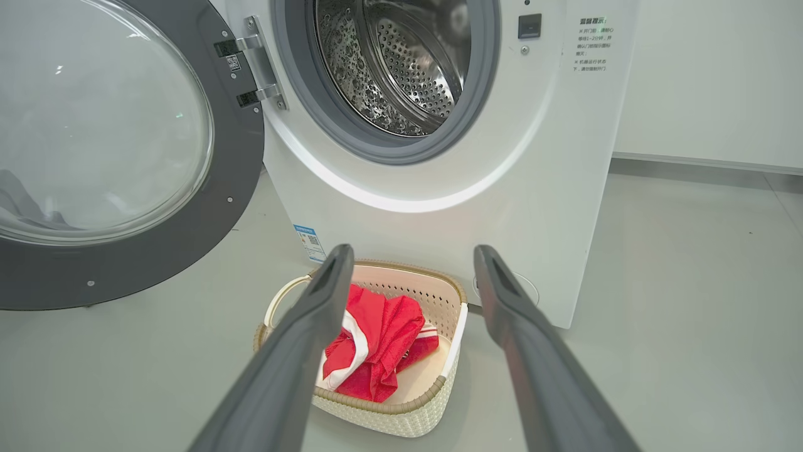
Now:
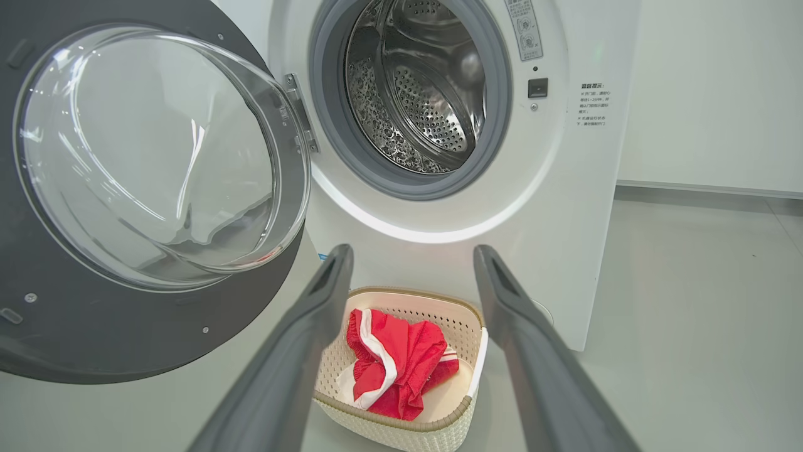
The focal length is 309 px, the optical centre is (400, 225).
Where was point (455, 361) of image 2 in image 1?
[435, 338]
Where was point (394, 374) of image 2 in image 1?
[365, 351]
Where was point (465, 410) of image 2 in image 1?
[439, 391]
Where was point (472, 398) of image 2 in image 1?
[446, 377]
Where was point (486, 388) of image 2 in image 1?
[466, 365]
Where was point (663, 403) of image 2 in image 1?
[651, 383]
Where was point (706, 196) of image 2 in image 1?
[704, 171]
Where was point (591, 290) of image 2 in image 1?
[581, 264]
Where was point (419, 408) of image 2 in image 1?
[393, 387]
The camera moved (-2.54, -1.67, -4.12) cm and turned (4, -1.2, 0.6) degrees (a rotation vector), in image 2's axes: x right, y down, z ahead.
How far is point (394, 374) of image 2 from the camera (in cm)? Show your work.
Same point in image 1: (365, 351)
Lens distortion: small
With the camera's turn undone = (365, 351) rotated by (-4, 1.2, -0.6) degrees = (372, 377)
Shift in x = 372 - 394 = -22 px
Pixels from centre = 372 - 400 = -28 px
Depth = (focal length * move right - pixels from centre * move ahead) / shift = (309 * (-2.54) - (-28) * (-4.12)) / (-22) = (-784.86 - 115.36) / (-22) = -900.22 / (-22) = 40.9 cm
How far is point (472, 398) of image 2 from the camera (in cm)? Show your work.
Same point in image 1: (446, 377)
Lens distortion: small
With the camera's turn undone = (446, 377) rotated by (-4, 1.2, -0.6) degrees = (456, 405)
Shift in x = 456 - 472 = -16 px
Pixels from centre = 456 - 400 = 56 px
Depth = (focal length * move right - pixels from centre * move ahead) / shift = (309 * (-2.54) - 56 * (-4.12)) / (-16) = (-784.86 - (-230.72)) / (-16) = -554.14 / (-16) = 34.6 cm
